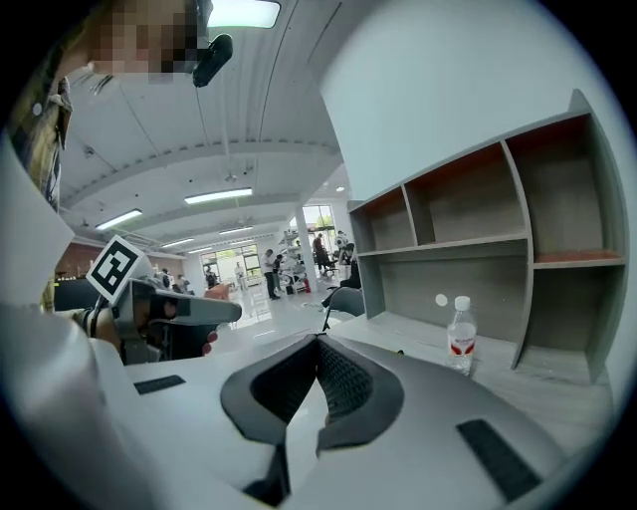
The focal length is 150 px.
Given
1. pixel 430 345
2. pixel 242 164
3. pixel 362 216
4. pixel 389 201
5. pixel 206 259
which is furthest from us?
pixel 206 259

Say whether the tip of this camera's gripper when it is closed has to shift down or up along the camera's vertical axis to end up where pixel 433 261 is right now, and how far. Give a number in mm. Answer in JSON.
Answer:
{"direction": "up", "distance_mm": 47}

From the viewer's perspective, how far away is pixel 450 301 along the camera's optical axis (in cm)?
45.9

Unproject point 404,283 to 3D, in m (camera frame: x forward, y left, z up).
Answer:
(0.649, -0.404, -0.110)

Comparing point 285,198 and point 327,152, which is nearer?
point 327,152

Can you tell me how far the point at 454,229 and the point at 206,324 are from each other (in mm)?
681

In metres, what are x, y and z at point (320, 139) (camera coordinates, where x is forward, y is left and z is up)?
(2.177, -0.037, 2.056)

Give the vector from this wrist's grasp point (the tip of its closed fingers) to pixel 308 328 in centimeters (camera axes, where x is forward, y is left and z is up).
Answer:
(213.5, 16.2, -102.0)

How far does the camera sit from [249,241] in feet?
14.530

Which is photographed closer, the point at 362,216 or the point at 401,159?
the point at 401,159

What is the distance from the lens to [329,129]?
77.30 inches

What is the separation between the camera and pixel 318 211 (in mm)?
4425

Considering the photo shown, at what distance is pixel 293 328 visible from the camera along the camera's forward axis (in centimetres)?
231.8

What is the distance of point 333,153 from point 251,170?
5.284ft

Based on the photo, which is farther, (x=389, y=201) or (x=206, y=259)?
(x=206, y=259)

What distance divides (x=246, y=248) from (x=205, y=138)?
10.791 feet

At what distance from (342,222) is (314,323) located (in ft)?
10.088

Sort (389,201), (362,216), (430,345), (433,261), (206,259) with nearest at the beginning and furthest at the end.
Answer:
1. (430,345)
2. (433,261)
3. (389,201)
4. (362,216)
5. (206,259)

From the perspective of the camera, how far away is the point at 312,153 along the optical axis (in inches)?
91.04

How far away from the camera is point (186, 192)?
237.6 centimetres

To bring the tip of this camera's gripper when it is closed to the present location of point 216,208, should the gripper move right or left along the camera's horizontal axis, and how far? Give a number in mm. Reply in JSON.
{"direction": "left", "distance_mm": 2527}

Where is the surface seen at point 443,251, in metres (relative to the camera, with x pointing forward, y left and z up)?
(0.448, -0.446, 0.030)

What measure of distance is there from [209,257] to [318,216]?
3.570 metres

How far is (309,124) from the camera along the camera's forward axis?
1772 millimetres

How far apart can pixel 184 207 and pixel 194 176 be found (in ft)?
4.426

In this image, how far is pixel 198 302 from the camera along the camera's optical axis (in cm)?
13.9

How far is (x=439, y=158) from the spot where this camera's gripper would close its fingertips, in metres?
0.655
